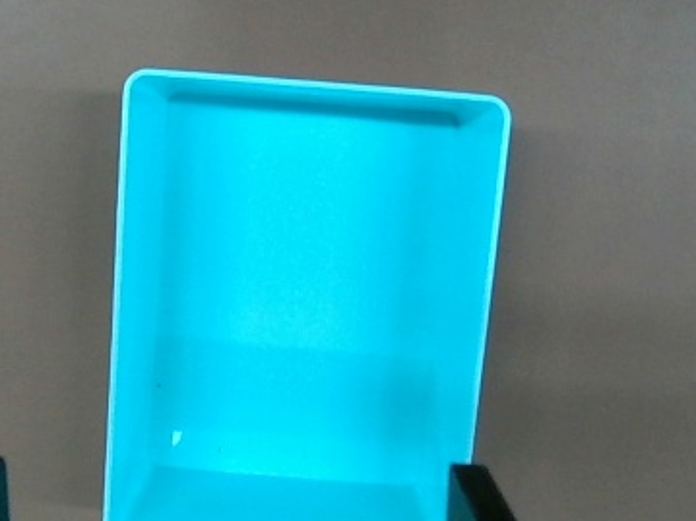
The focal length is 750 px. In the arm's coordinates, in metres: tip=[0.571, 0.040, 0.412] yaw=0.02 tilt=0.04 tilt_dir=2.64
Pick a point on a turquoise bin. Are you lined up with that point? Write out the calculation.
Turquoise bin: pixel (307, 223)
Spot straight below the gripper: (283, 231)
Gap right in the picture ≈ 0.018 m
Gap up in the picture ≈ 0.006 m
Picture right, in the arm's axes = (cos(yaw), sin(yaw)) = (cos(0.02), sin(0.02)) = (1.000, 0.020)
Picture up, in the arm's axes = (-sin(yaw), cos(yaw)) = (-0.020, 1.000)
Move = gap right × picture right + gap up × picture up = 0.018 × (1.000, 0.020) + 0.006 × (-0.020, 1.000) = (0.018, 0.006) m
New position = tip + move = (0.571, 0.040) + (0.018, 0.006) = (0.589, 0.046) m
Length of the move = √(0.018² + 0.006²) = 0.019 m
Lined up (within 0.02 m)? 0.019 < 0.02, so yes
